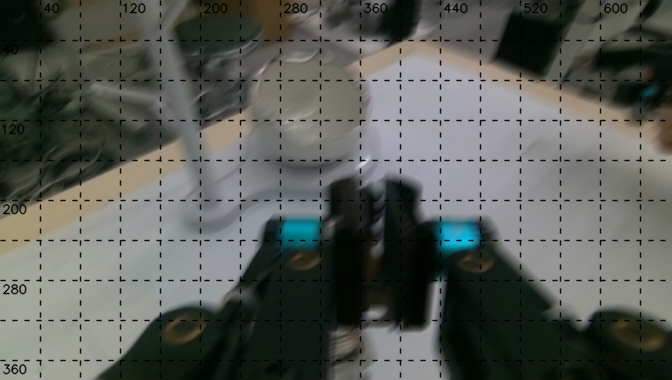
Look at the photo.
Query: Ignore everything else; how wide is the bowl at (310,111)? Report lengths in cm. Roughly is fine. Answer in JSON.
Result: {"answer_cm": 13}
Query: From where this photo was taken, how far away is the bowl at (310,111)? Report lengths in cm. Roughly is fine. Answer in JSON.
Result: {"answer_cm": 43}
